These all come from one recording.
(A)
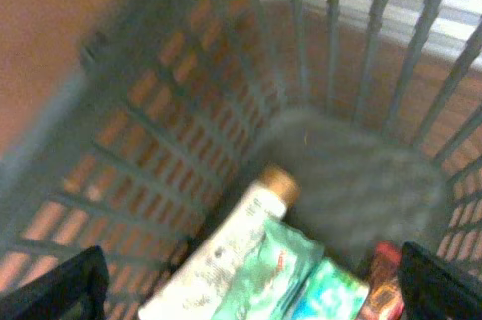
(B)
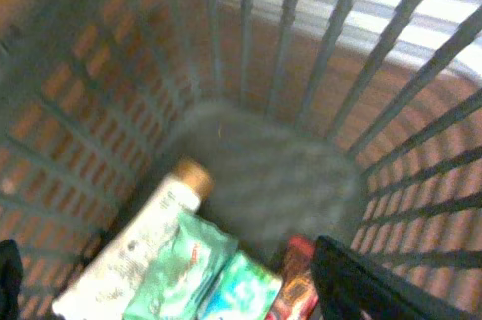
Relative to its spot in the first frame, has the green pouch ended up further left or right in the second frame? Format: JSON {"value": "left"}
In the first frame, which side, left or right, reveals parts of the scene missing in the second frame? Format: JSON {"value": "left"}
